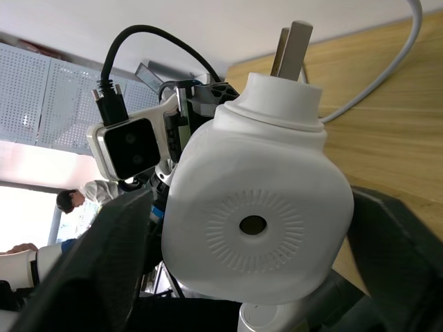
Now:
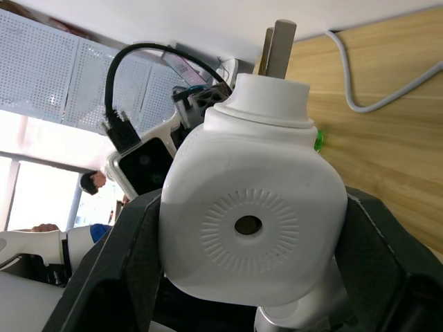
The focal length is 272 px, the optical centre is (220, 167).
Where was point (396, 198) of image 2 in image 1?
hidden
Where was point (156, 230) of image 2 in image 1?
on the gripper
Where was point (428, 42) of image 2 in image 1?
[370, 59]
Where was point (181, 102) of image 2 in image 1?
moved
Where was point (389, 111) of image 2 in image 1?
[343, 120]
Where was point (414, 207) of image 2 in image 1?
hidden
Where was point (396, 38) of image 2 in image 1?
[345, 54]
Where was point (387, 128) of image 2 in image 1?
[342, 137]
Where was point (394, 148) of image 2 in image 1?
[349, 155]
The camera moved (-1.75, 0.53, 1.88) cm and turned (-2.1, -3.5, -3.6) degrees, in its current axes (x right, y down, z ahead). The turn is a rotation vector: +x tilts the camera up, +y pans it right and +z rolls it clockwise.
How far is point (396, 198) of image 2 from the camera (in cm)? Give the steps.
Match in image 1: hidden, so can't triangulate
Depth ≈ 29.7 cm
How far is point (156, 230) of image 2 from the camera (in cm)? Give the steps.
Match in image 1: it moves with the camera, so can't triangulate
Depth ≈ 8.5 cm
